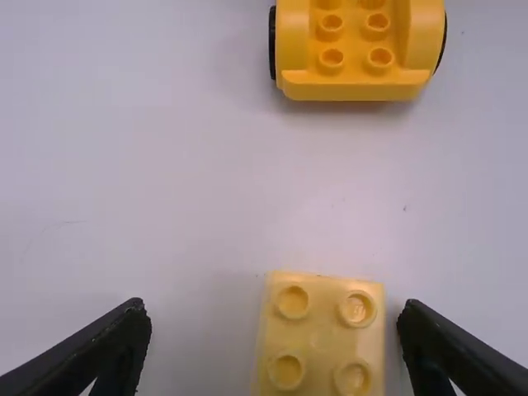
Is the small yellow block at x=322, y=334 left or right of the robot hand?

Right

